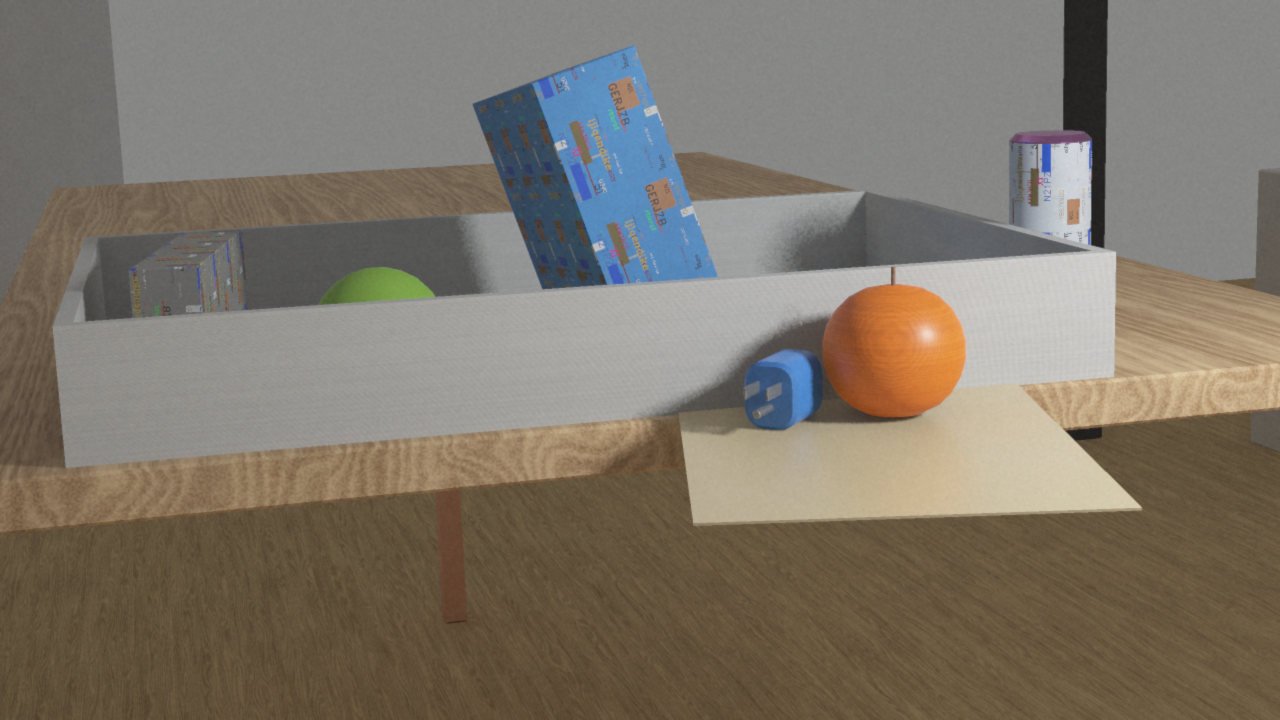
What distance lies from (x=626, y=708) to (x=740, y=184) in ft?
2.85

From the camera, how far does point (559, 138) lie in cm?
107.9

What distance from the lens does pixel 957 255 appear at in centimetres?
131.3

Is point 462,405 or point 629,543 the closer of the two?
point 462,405

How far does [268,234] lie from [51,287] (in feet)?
1.16

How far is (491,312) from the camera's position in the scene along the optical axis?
3.366ft

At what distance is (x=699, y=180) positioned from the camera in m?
2.37

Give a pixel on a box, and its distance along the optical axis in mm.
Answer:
(594, 177), 1086 mm

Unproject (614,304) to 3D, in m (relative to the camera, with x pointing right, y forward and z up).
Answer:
(-0.014, 1.042, 0.031)

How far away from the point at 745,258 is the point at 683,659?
158.8 cm

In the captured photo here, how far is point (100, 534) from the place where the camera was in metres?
3.77

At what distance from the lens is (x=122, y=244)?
53.21 inches

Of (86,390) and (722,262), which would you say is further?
(722,262)

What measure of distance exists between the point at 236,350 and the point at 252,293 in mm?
392

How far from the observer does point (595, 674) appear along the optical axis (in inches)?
114.31

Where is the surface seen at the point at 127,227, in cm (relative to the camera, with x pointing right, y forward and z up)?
(-56.1, 206.7, 14.5)

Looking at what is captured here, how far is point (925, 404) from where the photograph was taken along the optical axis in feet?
3.32

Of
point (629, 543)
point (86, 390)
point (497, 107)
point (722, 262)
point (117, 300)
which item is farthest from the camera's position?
point (629, 543)
